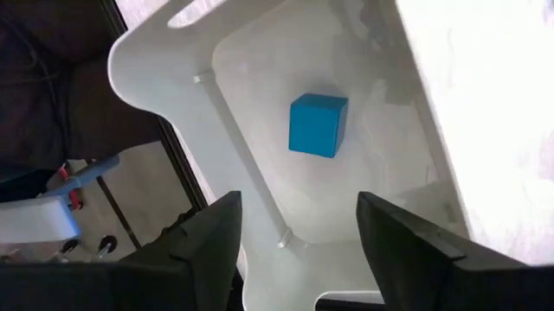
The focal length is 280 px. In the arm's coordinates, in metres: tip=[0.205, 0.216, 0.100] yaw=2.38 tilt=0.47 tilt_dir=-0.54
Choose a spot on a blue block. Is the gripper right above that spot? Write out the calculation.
Blue block: at (318, 111)
Where the gripper would land: (357, 126)
Gap right in the image ≈ -0.019 m
Gap up in the image ≈ 0.017 m
Image right, in the arm's axes = (cos(yaw), sin(yaw)) = (cos(2.38), sin(2.38)) = (-0.724, 0.690)
Image up, in the arm's axes = (-sin(yaw), cos(yaw)) = (-0.690, -0.724)
Move = gap right · image right + gap up · image up = -0.019 · (-0.724, 0.690) + 0.017 · (-0.690, -0.724) = (0.002, -0.025) m
Goal = tip + move = (0.205, 0.216) + (0.002, -0.025) = (0.207, 0.191) m
Length of the move = √(0.002² + (-0.025)²) = 0.025 m
Lined up (within 0.02 m)? 0.025 ≥ 0.02, so no
